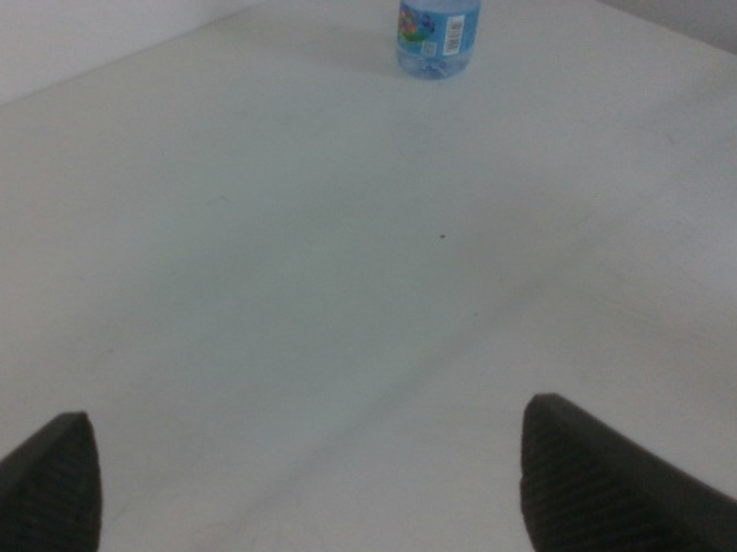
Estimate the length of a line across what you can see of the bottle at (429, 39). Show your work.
Real size ~ 6.1 cm
Edge pixels: (398, 39), (473, 39)
Size in pixels = 473 - 398 = 75 px
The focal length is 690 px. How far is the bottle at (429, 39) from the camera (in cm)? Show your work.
Depth = focal length * real size / size in pixels = 690 * 6.1 / 75 = 56.1 cm
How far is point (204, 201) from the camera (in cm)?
51.5
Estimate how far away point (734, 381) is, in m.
0.389
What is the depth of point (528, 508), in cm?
11.6
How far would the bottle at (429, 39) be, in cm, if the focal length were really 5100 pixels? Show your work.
Depth = focal length * real size / size in pixels = 5100 * 6.1 / 75 = 414.8 cm
